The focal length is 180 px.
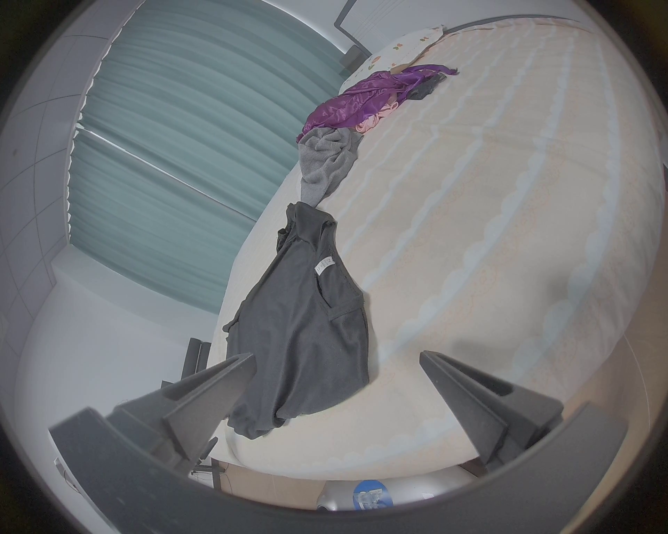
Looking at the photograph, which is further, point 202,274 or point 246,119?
point 202,274

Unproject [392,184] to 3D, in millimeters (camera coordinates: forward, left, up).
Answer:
(237, -84, 119)

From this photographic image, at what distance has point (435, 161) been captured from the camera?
0.188 metres

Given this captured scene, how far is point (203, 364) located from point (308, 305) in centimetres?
244.9

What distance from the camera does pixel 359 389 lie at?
0.477 feet

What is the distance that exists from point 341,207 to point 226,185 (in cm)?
156.0

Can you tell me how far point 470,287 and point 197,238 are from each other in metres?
2.150

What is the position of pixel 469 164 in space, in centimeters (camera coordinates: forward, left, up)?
(14.9, -14.6, 11.0)

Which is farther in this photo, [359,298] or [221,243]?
[221,243]

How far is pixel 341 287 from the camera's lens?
22.8cm

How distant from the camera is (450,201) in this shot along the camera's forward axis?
15.6 centimetres

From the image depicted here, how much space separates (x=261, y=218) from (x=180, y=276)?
1.558 meters

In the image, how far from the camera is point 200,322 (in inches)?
82.38

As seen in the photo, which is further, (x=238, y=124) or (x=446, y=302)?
(x=238, y=124)

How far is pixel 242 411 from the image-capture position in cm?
29.5

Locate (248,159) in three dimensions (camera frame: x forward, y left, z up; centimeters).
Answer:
(129.9, 72.3, 91.2)

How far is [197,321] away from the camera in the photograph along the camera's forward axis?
206.9cm

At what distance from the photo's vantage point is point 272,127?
118.6 centimetres

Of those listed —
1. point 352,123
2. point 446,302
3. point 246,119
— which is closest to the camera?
point 446,302

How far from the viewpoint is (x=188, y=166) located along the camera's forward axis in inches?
45.94

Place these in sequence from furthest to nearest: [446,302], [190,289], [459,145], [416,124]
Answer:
[190,289] → [416,124] → [459,145] → [446,302]

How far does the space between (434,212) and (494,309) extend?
111 mm

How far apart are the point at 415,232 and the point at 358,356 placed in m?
0.137
